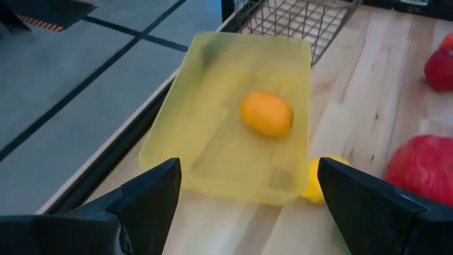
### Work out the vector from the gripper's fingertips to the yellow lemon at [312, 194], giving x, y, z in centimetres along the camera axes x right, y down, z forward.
(8.4, 5.3, 14.8)

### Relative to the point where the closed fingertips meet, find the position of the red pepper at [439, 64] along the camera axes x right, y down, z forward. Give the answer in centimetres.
(30.9, -11.9, 23.3)

